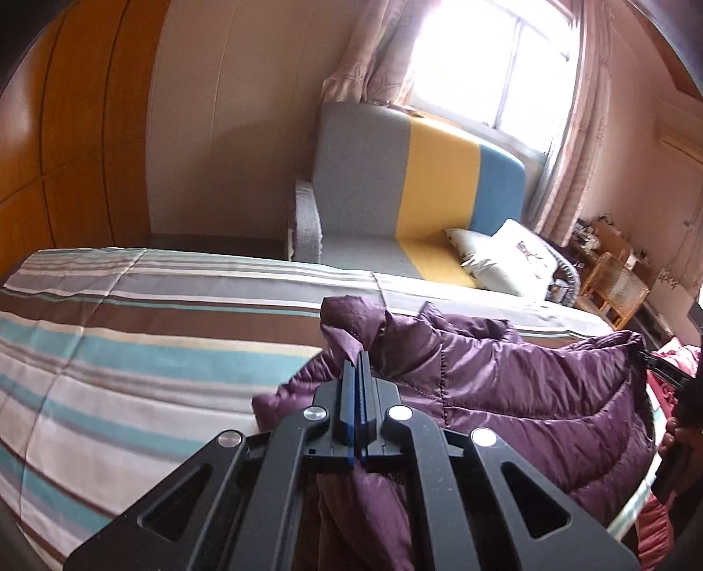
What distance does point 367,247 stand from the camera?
1.000 m

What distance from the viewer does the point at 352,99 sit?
951 mm

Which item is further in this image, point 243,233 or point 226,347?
point 243,233

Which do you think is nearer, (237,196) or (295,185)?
(295,185)

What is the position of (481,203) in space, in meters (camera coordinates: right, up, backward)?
(0.622, 0.436, -1.131)

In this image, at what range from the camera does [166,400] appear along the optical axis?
205mm

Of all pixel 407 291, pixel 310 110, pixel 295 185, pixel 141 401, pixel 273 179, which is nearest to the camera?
pixel 141 401

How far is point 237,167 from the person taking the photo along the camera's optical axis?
1.154m

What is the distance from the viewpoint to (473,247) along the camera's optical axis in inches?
38.36

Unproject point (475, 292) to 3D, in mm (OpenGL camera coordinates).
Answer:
(246, 4, -496)

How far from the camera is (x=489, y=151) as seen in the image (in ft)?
3.424

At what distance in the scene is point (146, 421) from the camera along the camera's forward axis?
18.1cm

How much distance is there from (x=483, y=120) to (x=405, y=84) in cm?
57.2

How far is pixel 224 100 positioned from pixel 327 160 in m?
0.659

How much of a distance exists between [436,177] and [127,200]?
1.469m

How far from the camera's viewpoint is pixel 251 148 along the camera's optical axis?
3.649ft

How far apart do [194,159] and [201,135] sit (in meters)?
0.127
